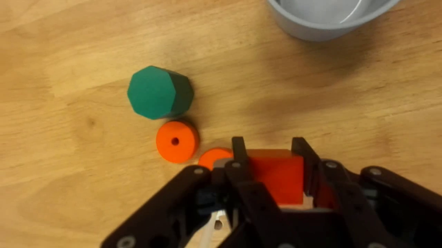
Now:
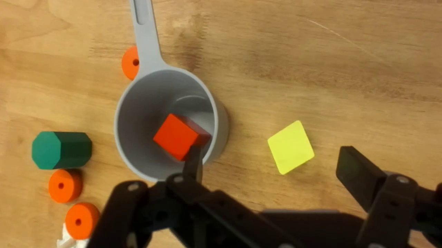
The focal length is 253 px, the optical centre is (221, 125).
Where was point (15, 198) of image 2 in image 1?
[117, 189]
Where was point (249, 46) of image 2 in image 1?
out of view
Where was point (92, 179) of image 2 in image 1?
[206, 120]
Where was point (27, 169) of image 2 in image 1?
[115, 149]
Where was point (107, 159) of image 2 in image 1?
[217, 88]
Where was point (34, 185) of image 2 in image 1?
[134, 163]
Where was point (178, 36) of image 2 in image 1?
out of view
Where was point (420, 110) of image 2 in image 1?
out of view
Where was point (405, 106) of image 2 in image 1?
out of view
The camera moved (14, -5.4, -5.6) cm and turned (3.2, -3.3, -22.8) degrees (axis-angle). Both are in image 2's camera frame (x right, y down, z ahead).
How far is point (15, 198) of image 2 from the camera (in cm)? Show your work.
Same point in image 1: (117, 189)
Lens distortion: small
Without the rotation = (117, 189) rotated by (-3.2, 3.3, 22.8) degrees = (113, 160)
Shift in x = 113 - 15 = 98 px
Pixels from centre = 113 - 221 = -108 px
Depth = (focal length · move right - pixels from centre · move ahead) / shift = (253 · 14 - (-108) · (-5.6)) / 98 = (3542 - 604.8) / 98 = 2937.2 / 98 = 30.0 cm
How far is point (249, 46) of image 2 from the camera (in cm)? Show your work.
Same point in image 1: out of view, so can't triangulate
Estimated depth ≈ 23.5 cm
